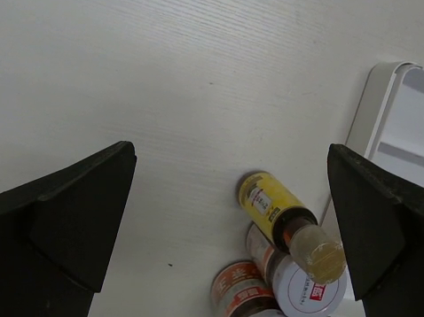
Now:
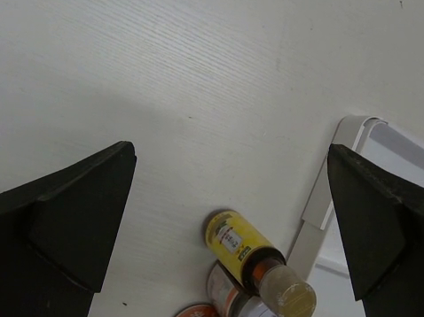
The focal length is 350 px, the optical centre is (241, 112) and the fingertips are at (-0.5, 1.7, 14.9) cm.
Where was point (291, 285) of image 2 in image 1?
[318, 244]
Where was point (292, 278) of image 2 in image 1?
[320, 237]
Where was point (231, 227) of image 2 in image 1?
[261, 189]
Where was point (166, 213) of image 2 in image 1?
[199, 180]
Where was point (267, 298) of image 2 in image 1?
[297, 258]
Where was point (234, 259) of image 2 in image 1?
[265, 220]
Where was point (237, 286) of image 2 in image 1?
[272, 245]
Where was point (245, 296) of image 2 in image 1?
[281, 253]
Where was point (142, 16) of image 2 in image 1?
out of view
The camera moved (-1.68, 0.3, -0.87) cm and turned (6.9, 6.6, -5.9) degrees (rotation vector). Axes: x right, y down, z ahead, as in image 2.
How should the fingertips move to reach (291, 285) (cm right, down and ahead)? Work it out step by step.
Match in image 1: (318, 244)
Lens distortion: small
Without the rotation = (318, 244) rotated by (-6.9, -6.6, 5.9) degrees = (263, 298)
Disparity in x = 263 − 291 = -28 px
Pixels from centre = 263 − 241 = 22 px
Depth = (focal length × move right − pixels from centre × move ahead) / disparity = (350 × (-1.68) − 22 × (-0.87)) / (-28) = (-588 − (-19.14)) / (-28) = -568.86 / (-28) = 20.3 cm
Right of the camera ≈ 2.9 cm
Down from the camera ≈ 10.2 cm
From the fingertips = (right, down, depth) − fingertips = (2.9, 10.2, 20.3) − (-0.5, 1.7, 14.9) = (3.4, 8.5, 5.4) cm
Between the fingers? no
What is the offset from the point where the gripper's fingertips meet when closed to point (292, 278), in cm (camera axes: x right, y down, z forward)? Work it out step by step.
Match in image 1: (320, 237)
Lens distortion: small
Without the rotation = (320, 237) rotated by (-6.9, -6.6, 5.9) degrees = (266, 290)
Disparity in x = 266 − 292 = -26 px
Pixels from centre = 266 − 241 = 25 px
Depth = (focal length × move right − pixels from centre × move ahead) / disparity = (350 × (-1.68) − 25 × (-0.87)) / (-26) = (-588 − (-21.75)) / (-26) = -566.25 / (-26) = 21.8 cm
Right of the camera ≈ 3.2 cm
Down from the camera ≈ 10.5 cm
From the fingertips = (right, down, depth) − fingertips = (3.2, 10.5, 21.8) − (-0.5, 1.7, 14.9) = (3.7, 8.8, 6.9) cm
Between the fingers? no
